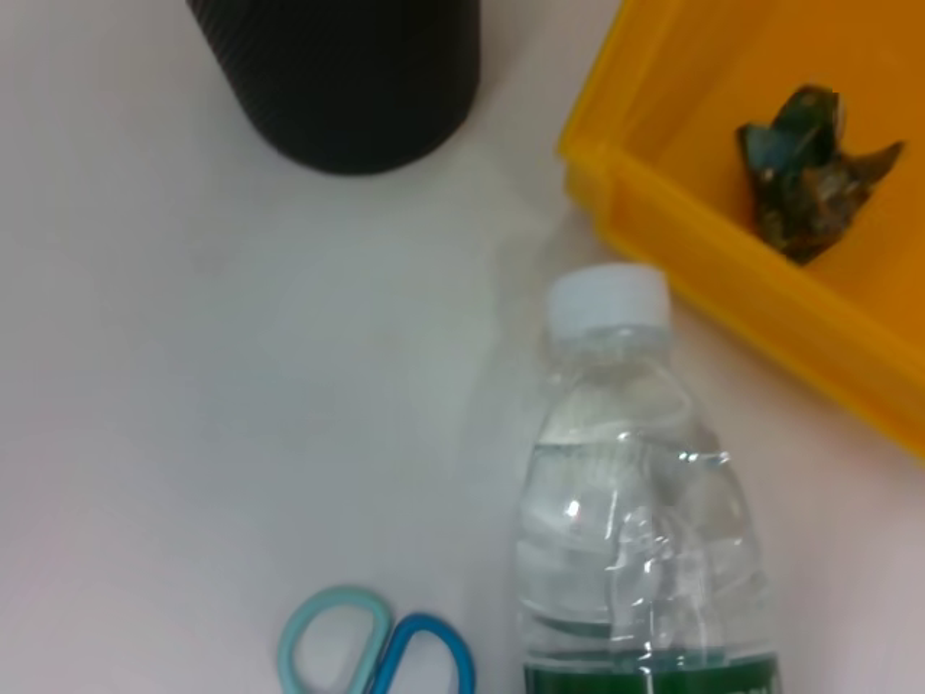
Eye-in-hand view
the white cap, width
Measure in inches. Tell me briefly. About 0.7 inches across.
Work out how far the white cap is from the camera's viewpoint. Measure in inches. Answer in a sentence. That's 8.9 inches.
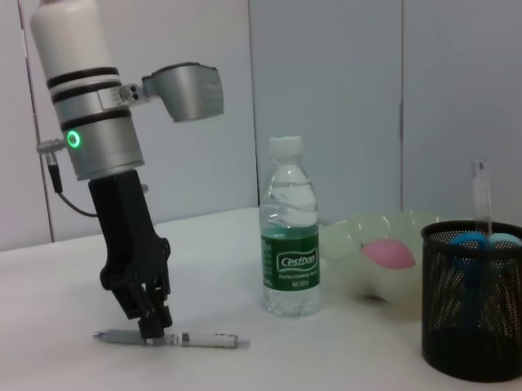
the bottle at (289, 226), width
Measure in inches. Tell me briefly. About 2.2 inches across.
Work out how far the pen holder is from the camera's viewpoint. Measure in inches. Answer in a sentence. That's 14.1 inches.
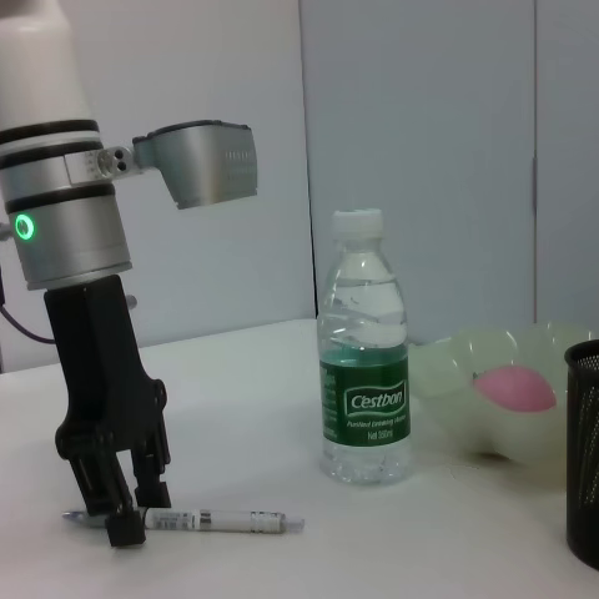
Work out how far the bottle is from the camera's viewpoint. Measure in inches. Answer in a sentence. That's 18.6 inches.
